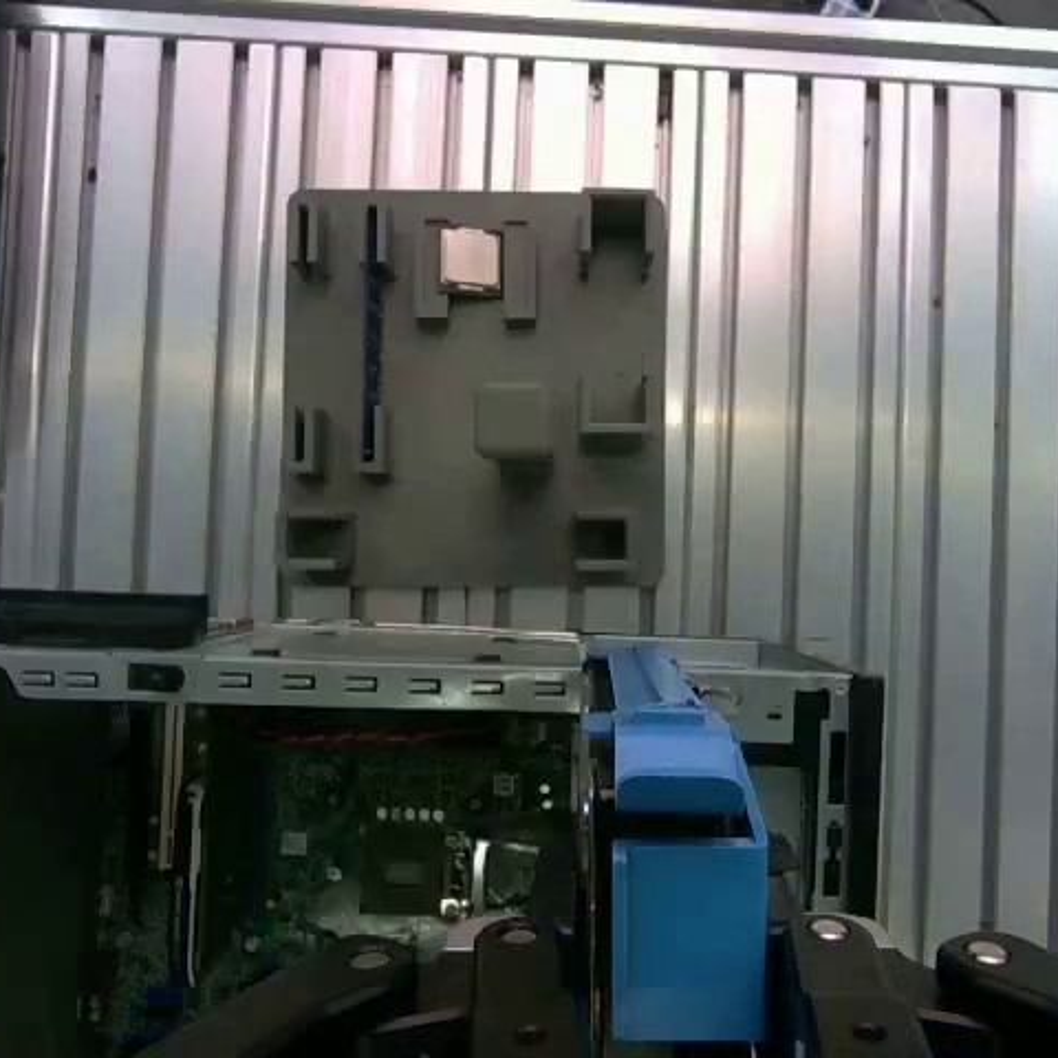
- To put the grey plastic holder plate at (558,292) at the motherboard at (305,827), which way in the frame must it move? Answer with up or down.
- Down.
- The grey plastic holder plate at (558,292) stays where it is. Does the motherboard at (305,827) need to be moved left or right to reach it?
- Right.
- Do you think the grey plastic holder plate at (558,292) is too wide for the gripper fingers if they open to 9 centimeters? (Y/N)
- Y.
